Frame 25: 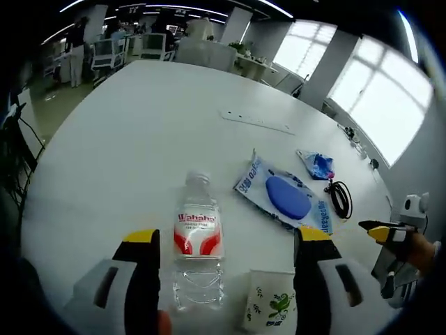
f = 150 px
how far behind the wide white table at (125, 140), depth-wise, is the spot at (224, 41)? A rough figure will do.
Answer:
Roughly 374cm.
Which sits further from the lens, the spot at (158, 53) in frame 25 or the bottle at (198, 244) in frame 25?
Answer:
The farther one is the spot at (158, 53) in frame 25.
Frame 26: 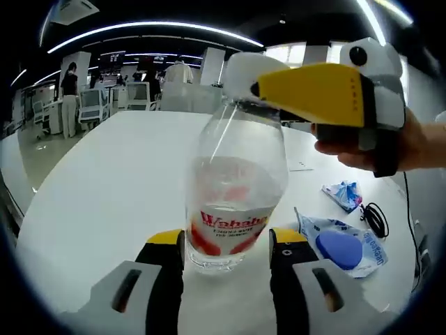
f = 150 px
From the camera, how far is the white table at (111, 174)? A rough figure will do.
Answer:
Close to 21cm.
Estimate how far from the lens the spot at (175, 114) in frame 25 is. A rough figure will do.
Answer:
Around 32cm.
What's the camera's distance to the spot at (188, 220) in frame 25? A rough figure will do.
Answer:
Depth: 13cm.
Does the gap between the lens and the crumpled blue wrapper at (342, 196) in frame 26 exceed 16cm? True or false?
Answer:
True.
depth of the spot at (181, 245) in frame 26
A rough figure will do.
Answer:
Roughly 9cm from the viewpoint.
